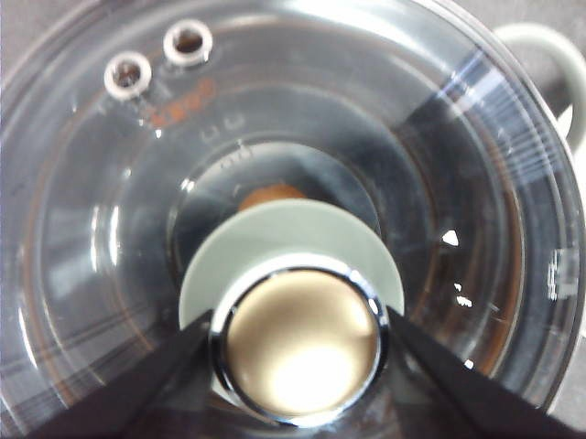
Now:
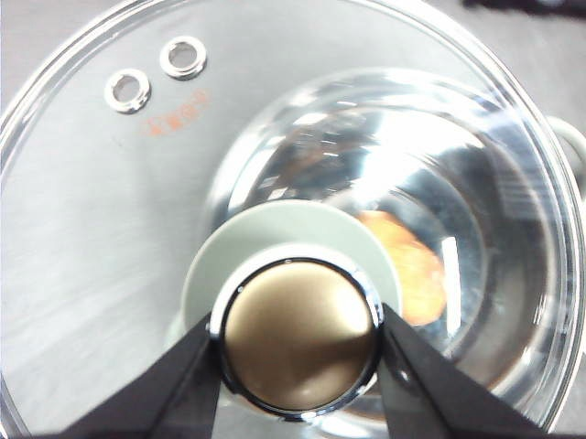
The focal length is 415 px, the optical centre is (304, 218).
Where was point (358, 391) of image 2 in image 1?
moved
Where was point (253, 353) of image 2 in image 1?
moved
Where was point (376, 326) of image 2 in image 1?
on the gripper
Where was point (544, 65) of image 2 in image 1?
out of view
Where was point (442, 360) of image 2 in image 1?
on the gripper
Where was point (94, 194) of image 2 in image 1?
out of view
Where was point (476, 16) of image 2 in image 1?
out of view
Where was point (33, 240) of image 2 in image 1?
out of view
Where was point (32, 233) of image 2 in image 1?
out of view
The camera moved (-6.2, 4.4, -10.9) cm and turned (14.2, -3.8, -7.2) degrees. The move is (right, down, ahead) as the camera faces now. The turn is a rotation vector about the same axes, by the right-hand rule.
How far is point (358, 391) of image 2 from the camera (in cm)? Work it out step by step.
Match in image 1: it moved, so can't triangulate
Depth ≈ 10.6 cm
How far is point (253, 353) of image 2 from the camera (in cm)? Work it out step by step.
Match in image 1: it moved, so can't triangulate
Depth ≈ 10.4 cm
